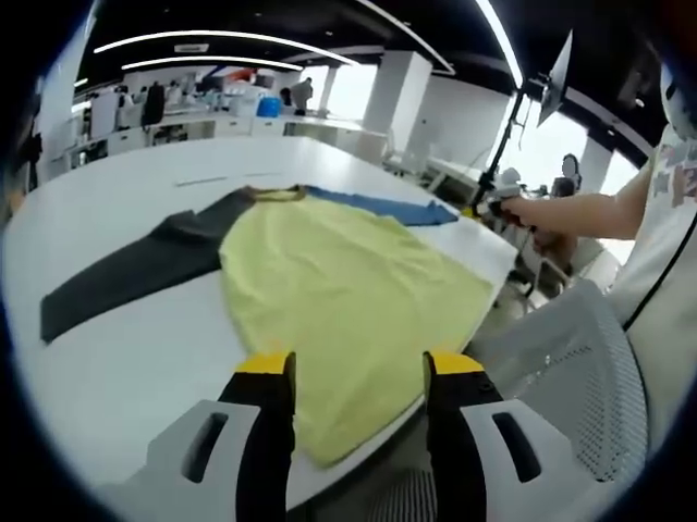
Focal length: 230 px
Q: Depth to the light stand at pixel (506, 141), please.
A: 72.6 cm
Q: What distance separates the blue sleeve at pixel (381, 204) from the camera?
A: 53.2 cm
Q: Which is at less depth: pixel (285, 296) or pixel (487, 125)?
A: Pixel (285, 296)
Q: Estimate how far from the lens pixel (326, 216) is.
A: 40.1 cm
